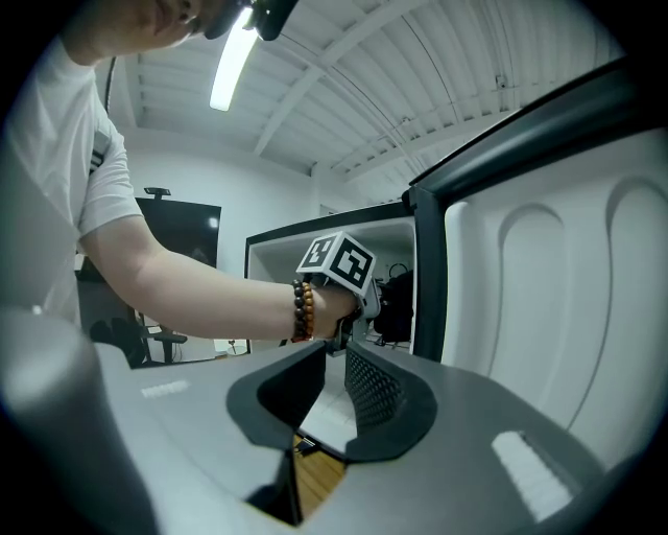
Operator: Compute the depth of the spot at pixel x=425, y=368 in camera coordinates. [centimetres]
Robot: 6 centimetres.
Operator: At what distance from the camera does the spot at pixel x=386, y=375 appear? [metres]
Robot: 0.07 metres.
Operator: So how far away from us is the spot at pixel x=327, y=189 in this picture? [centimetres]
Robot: 243 centimetres.
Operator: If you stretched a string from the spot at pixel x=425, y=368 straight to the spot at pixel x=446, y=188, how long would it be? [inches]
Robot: 4 inches.
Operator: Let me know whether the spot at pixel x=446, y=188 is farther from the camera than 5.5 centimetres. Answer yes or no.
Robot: Yes.
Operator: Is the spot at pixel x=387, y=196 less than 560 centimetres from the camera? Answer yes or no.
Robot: Yes.
